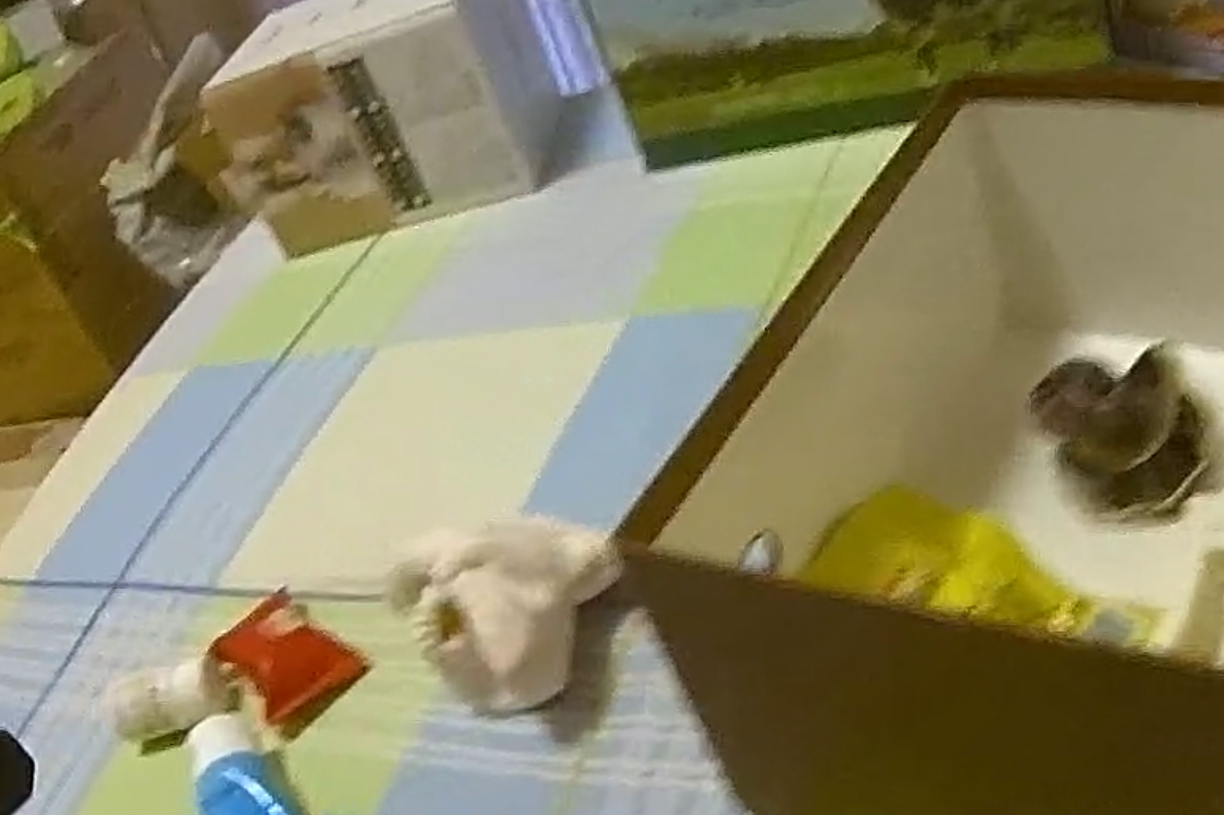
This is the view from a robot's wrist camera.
grip width for the cloth at column 490, row 597: 6 cm.
range to the cloth at column 490, row 597: 38 cm.
